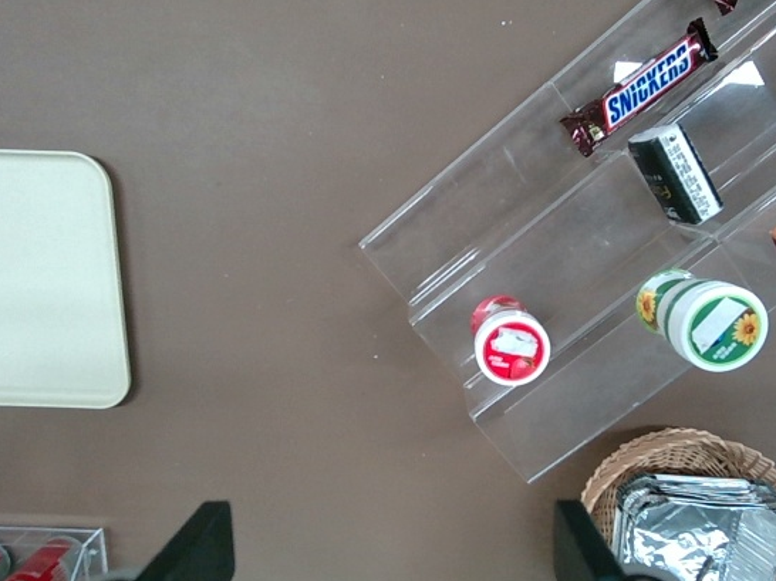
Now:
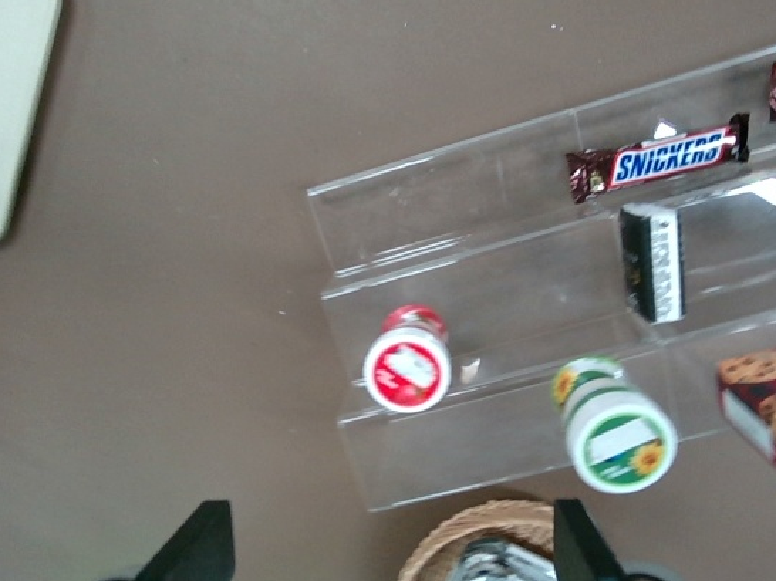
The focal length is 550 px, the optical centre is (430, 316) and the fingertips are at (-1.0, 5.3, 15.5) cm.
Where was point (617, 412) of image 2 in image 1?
[704, 302]
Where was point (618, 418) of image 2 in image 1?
[707, 305]
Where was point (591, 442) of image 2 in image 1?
[694, 335]
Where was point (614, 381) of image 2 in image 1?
[688, 281]
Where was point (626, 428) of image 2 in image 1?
[717, 311]
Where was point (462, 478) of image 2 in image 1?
[594, 422]
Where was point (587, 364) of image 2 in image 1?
[659, 279]
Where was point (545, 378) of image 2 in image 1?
[626, 313]
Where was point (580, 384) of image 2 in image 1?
[660, 297]
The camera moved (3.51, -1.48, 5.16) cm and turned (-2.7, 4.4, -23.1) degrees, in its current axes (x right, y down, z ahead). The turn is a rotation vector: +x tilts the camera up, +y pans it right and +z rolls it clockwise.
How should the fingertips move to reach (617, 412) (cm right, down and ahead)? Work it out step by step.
In image 1: (704, 302)
Lens distortion: small
Corrected for the turn = (704, 302) rotated by (2.7, -4.4, 23.1) degrees = (643, 374)
Disparity in y = 374 - 412 = -38 px
Pixels from centre = 374 - 316 = 58 px
Depth = (focal length · move down - pixels from centre · move ahead) / disparity = (550 · (-1.48) - 58 · 5.16) / (-38) = (-814 - 299.28) / (-38) = -1113.28 / (-38) = 29.3 cm
Right of the camera = (x - centre x) · depth / focal length = (617 - 430) · 29.3 / 550 = 10.0 cm
Down from the camera = (y - centre y) · depth / focal length = (412 - 316) · 29.3 / 550 = 5.1 cm
From the fingertips = (right, down, depth) - fingertips = (10.0, 5.1, 29.3) - (-1.0, 5.3, 15.5) = (11.0, -0.2, 13.8) cm
If I closed now, would that point be between the fingertips? no
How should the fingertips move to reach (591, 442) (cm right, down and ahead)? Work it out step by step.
In image 1: (694, 335)
Lens distortion: small
Corrected for the turn = (694, 335) rotated by (2.7, -4.4, 23.1) degrees = (622, 400)
Disparity in y = 400 - 442 = -42 px
Pixels from centre = 400 - 316 = 84 px
Depth = (focal length · move down - pixels from centre · move ahead) / disparity = (550 · (-1.48) - 84 · 5.16) / (-42) = (-814 - 433.44) / (-42) = -1247.44 / (-42) = 29.7 cm
Right of the camera = (x - centre x) · depth / focal length = (591 - 430) · 29.7 / 550 = 8.7 cm
Down from the camera = (y - centre y) · depth / focal length = (442 - 316) · 29.7 / 550 = 6.8 cm
From the fingertips = (right, down, depth) - fingertips = (8.7, 6.8, 29.7) - (-1.0, 5.3, 15.5) = (9.7, 1.5, 14.2) cm
If I closed now, would that point be between the fingertips? no
